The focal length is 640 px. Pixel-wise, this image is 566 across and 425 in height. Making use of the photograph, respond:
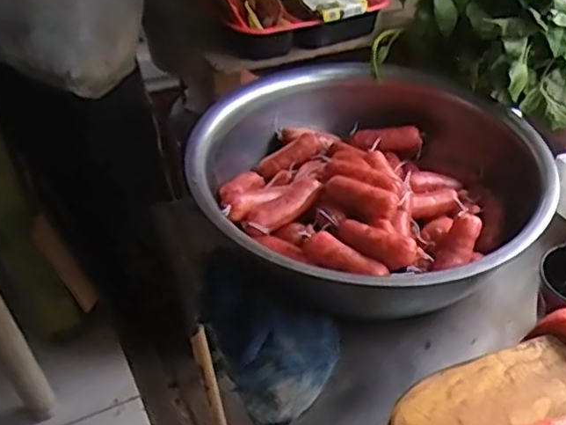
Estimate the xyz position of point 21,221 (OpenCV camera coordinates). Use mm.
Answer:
(-488, 20, 1348)

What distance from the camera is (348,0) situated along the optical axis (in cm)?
75.0

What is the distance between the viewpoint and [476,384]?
0.470 meters

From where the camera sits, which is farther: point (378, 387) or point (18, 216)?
point (18, 216)

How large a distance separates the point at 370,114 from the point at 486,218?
0.218 m

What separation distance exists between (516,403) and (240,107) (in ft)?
1.488

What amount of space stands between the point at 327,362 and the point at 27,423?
95.1cm

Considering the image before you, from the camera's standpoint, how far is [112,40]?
896 mm

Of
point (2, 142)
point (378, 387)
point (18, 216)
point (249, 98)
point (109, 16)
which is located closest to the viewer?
point (378, 387)

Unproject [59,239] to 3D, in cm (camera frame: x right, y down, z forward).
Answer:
(-43.1, 5.7, 137.7)

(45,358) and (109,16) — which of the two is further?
(45,358)

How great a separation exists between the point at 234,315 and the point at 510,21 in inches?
17.89

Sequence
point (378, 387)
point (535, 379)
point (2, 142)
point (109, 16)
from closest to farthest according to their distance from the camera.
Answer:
point (535, 379) < point (378, 387) < point (109, 16) < point (2, 142)

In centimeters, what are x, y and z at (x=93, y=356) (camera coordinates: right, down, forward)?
(-39.2, 30.9, 145.2)

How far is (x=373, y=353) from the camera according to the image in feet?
2.031

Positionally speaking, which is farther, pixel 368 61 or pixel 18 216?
pixel 18 216

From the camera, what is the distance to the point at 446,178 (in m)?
0.729

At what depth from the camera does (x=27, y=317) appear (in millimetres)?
1432

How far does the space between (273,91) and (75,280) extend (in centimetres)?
81.8

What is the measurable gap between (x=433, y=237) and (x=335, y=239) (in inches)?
3.95

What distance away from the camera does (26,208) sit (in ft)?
4.367

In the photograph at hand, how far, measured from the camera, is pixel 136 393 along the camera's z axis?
1.380m

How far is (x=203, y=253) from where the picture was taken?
73.2 centimetres
